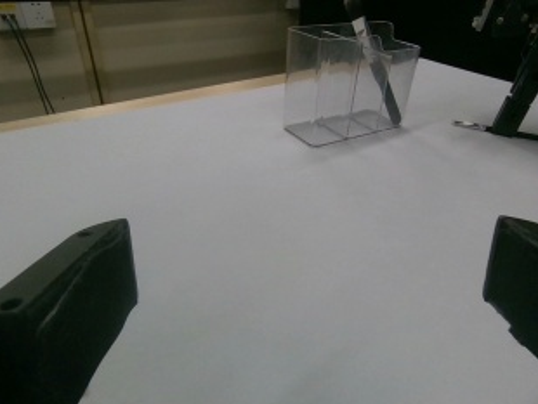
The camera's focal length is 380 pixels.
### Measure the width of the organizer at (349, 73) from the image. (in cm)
Roughly 13.0 cm.

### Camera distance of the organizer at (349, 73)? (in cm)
The organizer at (349, 73) sits about 34.3 cm away.

